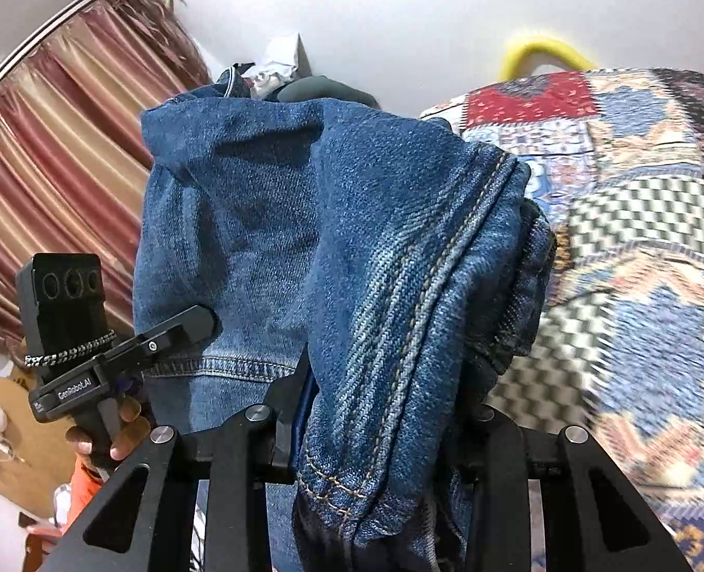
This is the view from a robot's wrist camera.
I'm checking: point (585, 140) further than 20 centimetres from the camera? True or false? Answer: True.
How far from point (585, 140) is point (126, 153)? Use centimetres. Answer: Around 190 centimetres.
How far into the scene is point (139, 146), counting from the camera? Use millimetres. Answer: Around 1362 millimetres.
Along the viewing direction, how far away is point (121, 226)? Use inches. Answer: Around 52 inches.
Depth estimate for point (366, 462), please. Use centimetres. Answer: Around 6 centimetres.
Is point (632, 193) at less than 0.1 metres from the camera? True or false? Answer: False.
